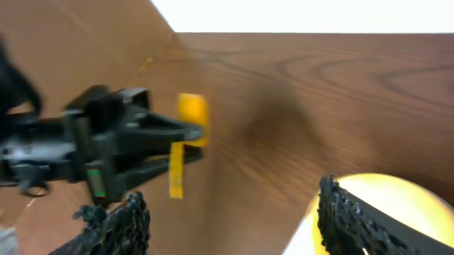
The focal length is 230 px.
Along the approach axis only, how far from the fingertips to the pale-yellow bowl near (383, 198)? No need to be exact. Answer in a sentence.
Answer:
For the fingertips to be even with the pale-yellow bowl near (383, 198), the arm must advance 4 inches.
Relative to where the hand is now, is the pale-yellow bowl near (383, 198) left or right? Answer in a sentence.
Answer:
To center on the pale-yellow bowl near (383, 198), the arm must translate right.
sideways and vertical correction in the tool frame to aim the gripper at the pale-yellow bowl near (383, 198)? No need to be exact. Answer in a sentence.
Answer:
The in-plane displacement from the gripper axis to the pale-yellow bowl near (383, 198) amounts to 6 inches to the right and 3 inches down.
